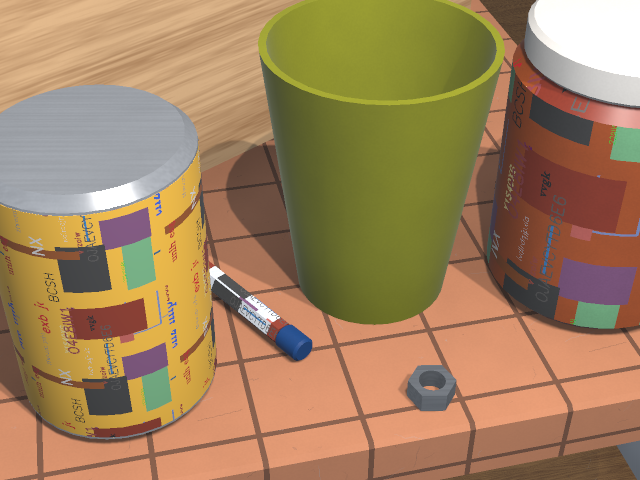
i need the depth for the can at <105, 259>
(Unit: millimeters) 311 mm
Need to know if the cup at <377, 155> is further from the camera than the surface at <507, 283>. No
When you look at this picture and think about how far things are from the camera, which would you say is nearer, the surface at <138, 168> or the surface at <461, 183>? The surface at <138, 168>
depth from camera for the surface at <133, 155>
(Unit: millimeters) 315 mm
How far do you reckon the surface at <507, 283> is from the cup at <377, 155>? (Unit: millimeters) 103 mm
